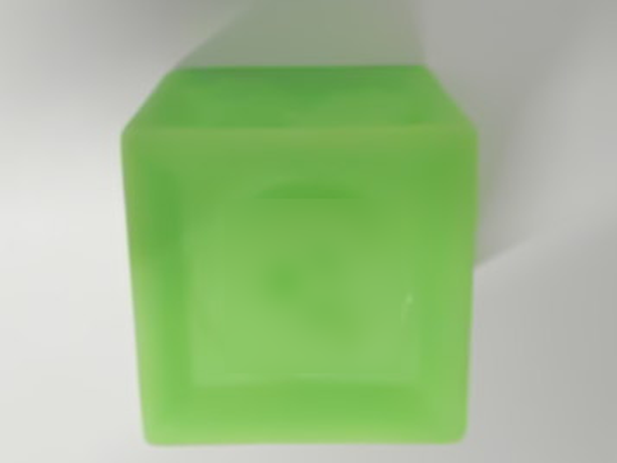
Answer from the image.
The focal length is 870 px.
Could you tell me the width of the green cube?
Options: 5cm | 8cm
5cm

